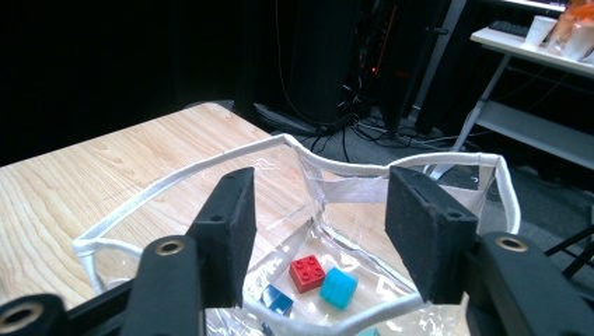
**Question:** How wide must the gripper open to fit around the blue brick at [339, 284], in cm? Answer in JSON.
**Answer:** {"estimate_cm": 3.3}

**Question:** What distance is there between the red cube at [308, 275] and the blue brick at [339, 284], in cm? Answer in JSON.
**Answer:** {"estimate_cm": 3.5}

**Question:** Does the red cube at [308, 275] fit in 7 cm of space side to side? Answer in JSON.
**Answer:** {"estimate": true}

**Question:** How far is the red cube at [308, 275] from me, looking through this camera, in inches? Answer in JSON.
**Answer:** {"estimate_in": 13.3}

